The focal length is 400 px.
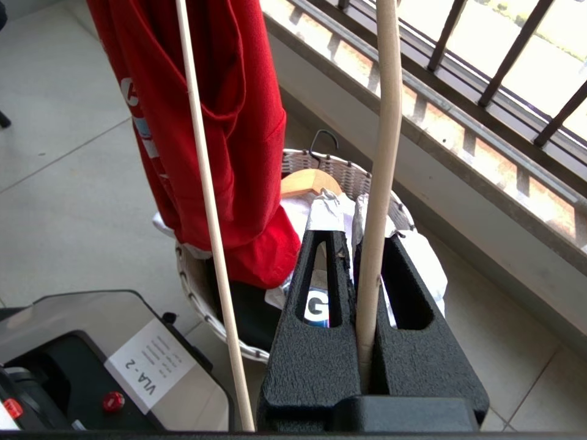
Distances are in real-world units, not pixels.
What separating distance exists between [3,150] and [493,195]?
1.260m

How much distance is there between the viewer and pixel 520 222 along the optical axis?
764 mm

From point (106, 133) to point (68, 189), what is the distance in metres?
0.197

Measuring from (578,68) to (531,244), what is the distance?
0.339m

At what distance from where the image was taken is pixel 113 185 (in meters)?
1.079

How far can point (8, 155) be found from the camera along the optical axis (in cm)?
111.9

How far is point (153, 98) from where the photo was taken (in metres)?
0.321

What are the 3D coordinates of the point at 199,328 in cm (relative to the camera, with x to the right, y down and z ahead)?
(-21.2, 24.5, 90.6)

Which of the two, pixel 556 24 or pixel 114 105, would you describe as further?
pixel 114 105

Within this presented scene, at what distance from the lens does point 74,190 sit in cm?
107.2

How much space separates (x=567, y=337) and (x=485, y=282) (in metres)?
0.212

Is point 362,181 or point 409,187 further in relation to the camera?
point 409,187

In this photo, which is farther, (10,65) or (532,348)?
(10,65)

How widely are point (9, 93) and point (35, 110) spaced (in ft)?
0.372

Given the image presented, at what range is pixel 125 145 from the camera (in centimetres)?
114.2

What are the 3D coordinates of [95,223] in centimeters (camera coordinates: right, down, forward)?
(-50.1, 0.8, 102.9)

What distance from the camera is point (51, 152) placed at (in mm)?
1126

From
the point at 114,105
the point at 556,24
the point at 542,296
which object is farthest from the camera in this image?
the point at 114,105

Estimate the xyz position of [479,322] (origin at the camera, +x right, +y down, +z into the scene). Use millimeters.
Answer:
(449, 248, 928)

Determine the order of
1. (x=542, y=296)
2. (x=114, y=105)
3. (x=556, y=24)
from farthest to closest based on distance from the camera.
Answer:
(x=114, y=105) → (x=542, y=296) → (x=556, y=24)

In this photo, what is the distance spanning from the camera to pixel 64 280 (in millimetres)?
957

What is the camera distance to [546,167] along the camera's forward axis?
0.739 meters

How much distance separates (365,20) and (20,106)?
3.350ft
